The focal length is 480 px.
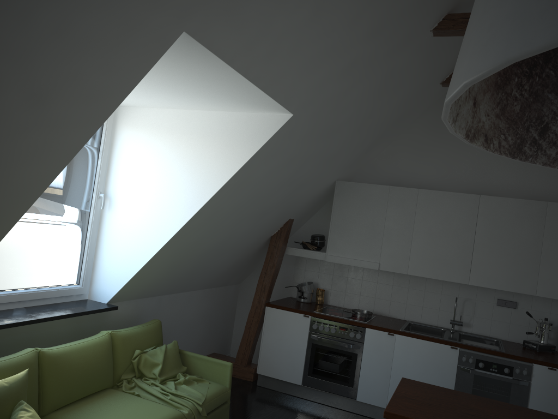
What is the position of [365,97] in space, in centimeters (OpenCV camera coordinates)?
(74, -95, 410)

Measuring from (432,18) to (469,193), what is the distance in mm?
1901

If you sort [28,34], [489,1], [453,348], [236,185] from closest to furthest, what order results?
[489,1], [28,34], [236,185], [453,348]

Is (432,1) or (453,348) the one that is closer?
(432,1)

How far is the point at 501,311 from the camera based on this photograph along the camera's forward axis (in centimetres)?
510

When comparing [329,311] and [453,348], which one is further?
[329,311]

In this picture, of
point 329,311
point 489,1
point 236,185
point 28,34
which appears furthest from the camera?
point 329,311

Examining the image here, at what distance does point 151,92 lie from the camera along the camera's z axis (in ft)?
11.2

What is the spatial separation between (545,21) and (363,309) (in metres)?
5.50

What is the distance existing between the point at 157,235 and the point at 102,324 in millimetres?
883

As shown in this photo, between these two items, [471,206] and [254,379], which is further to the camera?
[254,379]

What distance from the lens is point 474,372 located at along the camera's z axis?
14.5ft

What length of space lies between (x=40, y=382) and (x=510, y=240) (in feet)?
13.7

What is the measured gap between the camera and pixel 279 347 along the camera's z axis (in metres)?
5.19

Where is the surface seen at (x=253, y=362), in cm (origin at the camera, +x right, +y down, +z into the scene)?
(-33, 193, 610)

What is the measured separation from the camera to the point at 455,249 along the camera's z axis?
192 inches

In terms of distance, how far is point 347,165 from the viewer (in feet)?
17.2

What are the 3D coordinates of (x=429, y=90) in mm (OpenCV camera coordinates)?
(1566, -1242, 5040)

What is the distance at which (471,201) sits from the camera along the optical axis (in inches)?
192

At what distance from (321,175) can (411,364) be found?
80.8 inches

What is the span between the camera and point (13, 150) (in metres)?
2.05

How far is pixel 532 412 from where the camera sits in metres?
2.81

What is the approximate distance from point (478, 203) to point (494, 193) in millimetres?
516
